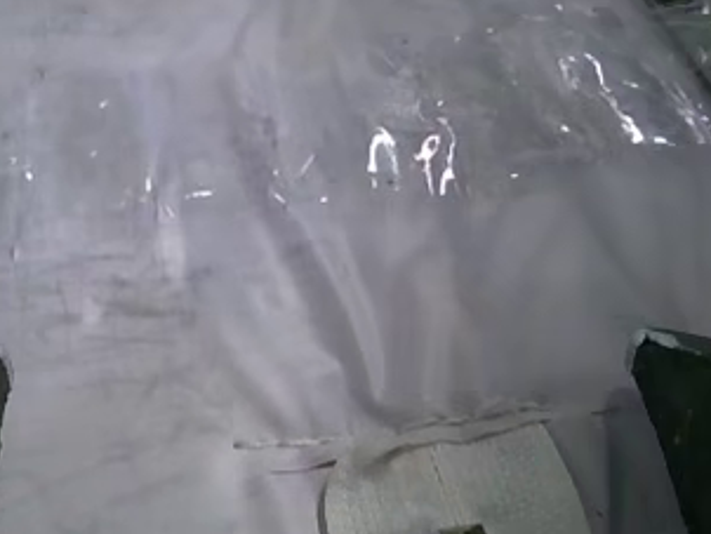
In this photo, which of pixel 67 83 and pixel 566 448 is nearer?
pixel 566 448

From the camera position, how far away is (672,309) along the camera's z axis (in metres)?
0.115

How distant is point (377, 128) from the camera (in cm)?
13.5

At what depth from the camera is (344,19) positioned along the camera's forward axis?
0.153 metres

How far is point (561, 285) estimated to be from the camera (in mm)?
117

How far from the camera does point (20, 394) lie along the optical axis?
0.109m

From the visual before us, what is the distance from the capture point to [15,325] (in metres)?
0.115

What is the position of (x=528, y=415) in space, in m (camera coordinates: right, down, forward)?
(0.019, 0.017, 0.106)

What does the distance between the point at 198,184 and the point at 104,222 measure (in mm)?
14

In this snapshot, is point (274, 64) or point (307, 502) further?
point (274, 64)

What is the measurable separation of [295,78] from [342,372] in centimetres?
5.4

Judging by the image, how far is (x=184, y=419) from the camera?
0.107 m

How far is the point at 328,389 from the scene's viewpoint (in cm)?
10.9

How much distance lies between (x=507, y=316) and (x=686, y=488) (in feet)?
0.099

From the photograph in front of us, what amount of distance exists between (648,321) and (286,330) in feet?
0.140

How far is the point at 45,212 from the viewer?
0.127 meters

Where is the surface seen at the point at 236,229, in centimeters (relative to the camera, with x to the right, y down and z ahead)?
(-1.6, -0.5, 12.4)

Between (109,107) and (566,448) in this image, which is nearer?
(566,448)

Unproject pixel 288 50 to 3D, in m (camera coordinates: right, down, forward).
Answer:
(-0.011, -0.035, 0.148)

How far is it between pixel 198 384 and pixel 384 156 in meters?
0.043

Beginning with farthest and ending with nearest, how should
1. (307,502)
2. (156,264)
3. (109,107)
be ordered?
1. (109,107)
2. (156,264)
3. (307,502)

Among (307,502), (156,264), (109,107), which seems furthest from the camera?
(109,107)
